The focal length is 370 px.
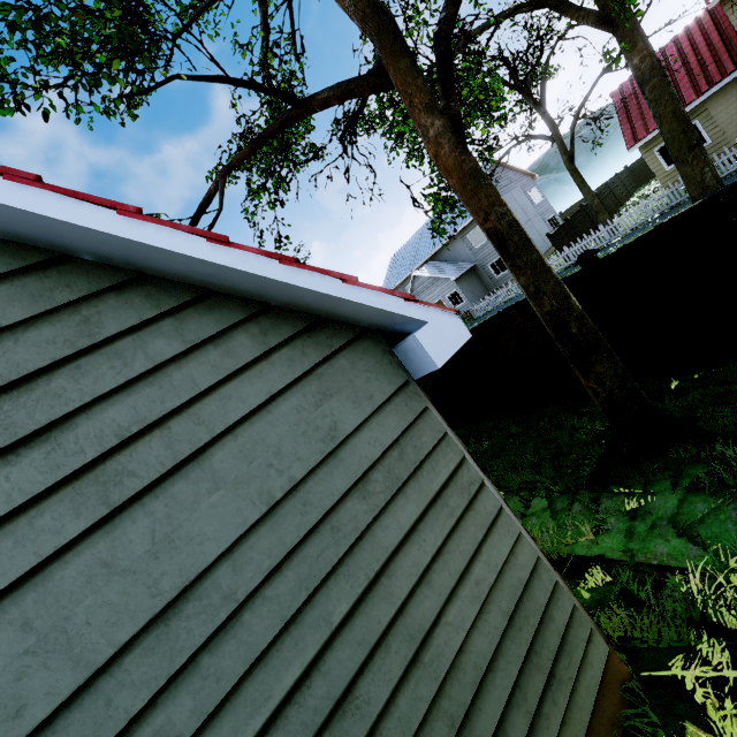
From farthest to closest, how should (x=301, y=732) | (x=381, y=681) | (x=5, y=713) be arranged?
1. (x=381, y=681)
2. (x=301, y=732)
3. (x=5, y=713)

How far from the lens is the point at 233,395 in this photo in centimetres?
217

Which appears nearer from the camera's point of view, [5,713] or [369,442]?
[5,713]

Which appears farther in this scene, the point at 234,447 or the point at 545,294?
the point at 545,294

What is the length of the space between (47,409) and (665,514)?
18.2ft

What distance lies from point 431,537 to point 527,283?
379cm

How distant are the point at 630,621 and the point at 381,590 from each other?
2911mm

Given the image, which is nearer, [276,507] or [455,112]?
[276,507]

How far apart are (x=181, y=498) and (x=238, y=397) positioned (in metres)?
0.60

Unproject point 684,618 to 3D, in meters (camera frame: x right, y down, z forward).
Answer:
(2.80, 2.22, 3.26)

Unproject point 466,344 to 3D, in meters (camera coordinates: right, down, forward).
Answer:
(2.29, -0.55, 8.58)

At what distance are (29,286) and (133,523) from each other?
1.29 metres

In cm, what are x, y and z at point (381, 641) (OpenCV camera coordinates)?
(8, 159, 215)

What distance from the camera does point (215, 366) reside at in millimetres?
2168

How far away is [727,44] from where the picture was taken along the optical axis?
1747 centimetres

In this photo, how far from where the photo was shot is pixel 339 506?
227 centimetres

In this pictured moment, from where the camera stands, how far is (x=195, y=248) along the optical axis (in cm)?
201

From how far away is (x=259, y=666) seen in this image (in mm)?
1825

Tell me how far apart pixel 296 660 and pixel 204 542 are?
2.54ft

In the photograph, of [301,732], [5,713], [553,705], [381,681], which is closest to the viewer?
[5,713]

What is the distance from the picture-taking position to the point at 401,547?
2.38 m

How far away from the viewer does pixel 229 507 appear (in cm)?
197

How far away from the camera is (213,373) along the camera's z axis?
7.05 ft
